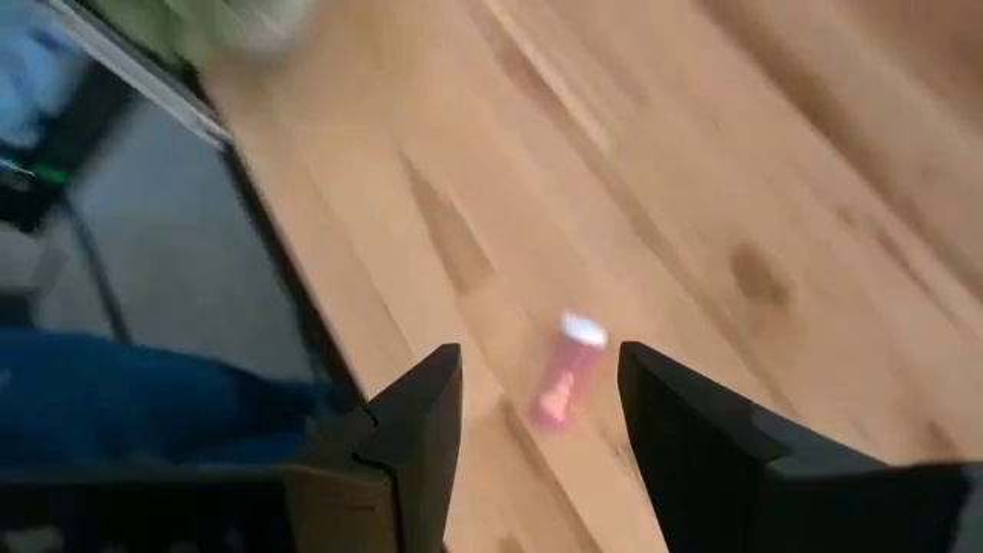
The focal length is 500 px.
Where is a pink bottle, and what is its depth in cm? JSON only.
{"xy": [559, 378], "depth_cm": 29.4}
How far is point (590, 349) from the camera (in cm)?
28.8
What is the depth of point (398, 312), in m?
0.34
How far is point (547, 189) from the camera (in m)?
0.30
